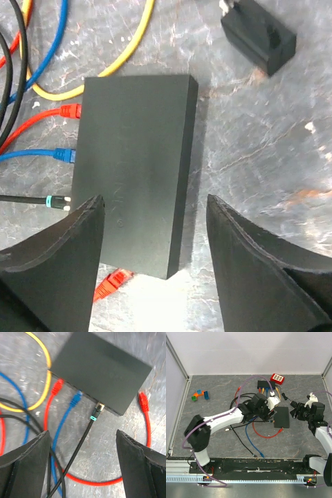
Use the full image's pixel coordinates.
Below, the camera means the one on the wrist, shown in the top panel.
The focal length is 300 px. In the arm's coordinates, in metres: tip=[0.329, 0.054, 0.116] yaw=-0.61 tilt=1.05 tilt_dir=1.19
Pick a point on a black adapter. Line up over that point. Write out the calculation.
Black adapter: pixel (259, 31)
Spot straight below the gripper: (202, 202)
Gap right in the image ≈ 0.052 m
Gap up in the image ≈ 0.114 m
Image right, in the arm's axes = (cos(yaw), sin(yaw)) = (cos(-0.61), sin(-0.61)) = (0.820, -0.573)
Image up, in the arm's axes = (-sin(yaw), cos(yaw)) = (0.573, 0.820)
Move = gap right × image right + gap up × image up = 0.052 × (0.820, -0.573) + 0.114 × (0.573, 0.820) = (0.108, 0.064) m
Goal = tip + move = (0.329, 0.054) + (0.108, 0.064) = (0.437, 0.118) m
Length of the move = √(0.108² + 0.064²) = 0.126 m
Already lined up (within 0.02 m)? 0.126 ≥ 0.02, so no
